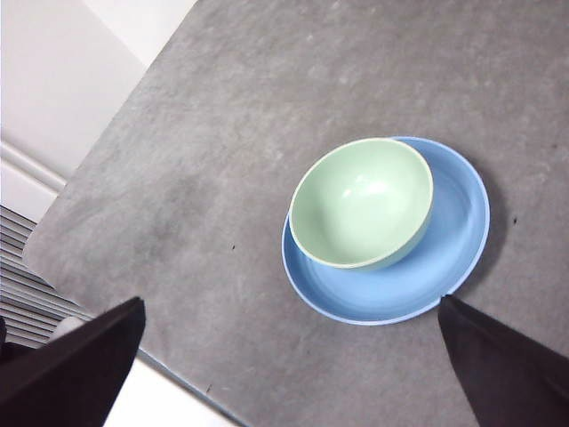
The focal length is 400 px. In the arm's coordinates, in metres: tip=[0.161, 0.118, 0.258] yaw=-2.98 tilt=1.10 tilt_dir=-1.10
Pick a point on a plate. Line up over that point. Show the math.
Plate: at (453, 235)
Where the gripper would land: below the image
Offset right in the image: about 0.032 m
Offset up in the image: about 0.151 m
Image right, in the arm's axes = (cos(yaw), sin(yaw)) = (cos(-2.98), sin(-2.98)) = (-0.987, -0.161)
Image up, in the arm's axes = (-sin(yaw), cos(yaw)) = (0.161, -0.987)
Move = offset right * image right + offset up * image up = 0.032 * (-0.987, -0.161) + 0.151 * (0.161, -0.987) = (-0.007, -0.154) m
Target = tip + move = (0.161, 0.118) + (-0.007, -0.154) = (0.154, -0.036) m
Length of the move = sqrt((-0.007)^2 + (-0.154)^2) = 0.154 m
Lined up to begin with (within 0.02 m)? 0.154 >= 0.02, so no
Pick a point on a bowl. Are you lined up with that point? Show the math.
Bowl: at (362, 203)
Where the gripper would land: below the image
Offset right in the image: about -0.045 m
Offset up in the image: about 0.210 m
Image right, in the arm's axes = (cos(yaw), sin(yaw)) = (cos(-2.98), sin(-2.98)) = (-0.987, -0.161)
Image up, in the arm's axes = (-sin(yaw), cos(yaw)) = (0.161, -0.987)
Move = offset right * image right + offset up * image up = -0.045 * (-0.987, -0.161) + 0.210 * (0.161, -0.987) = (0.078, -0.200) m
Target = tip + move = (0.161, 0.118) + (0.078, -0.200) = (0.239, -0.082) m
Length of the move = sqrt(0.078^2 + (-0.200)^2) = 0.215 m
Lined up (within 0.02 m)? 0.215 >= 0.02, so no
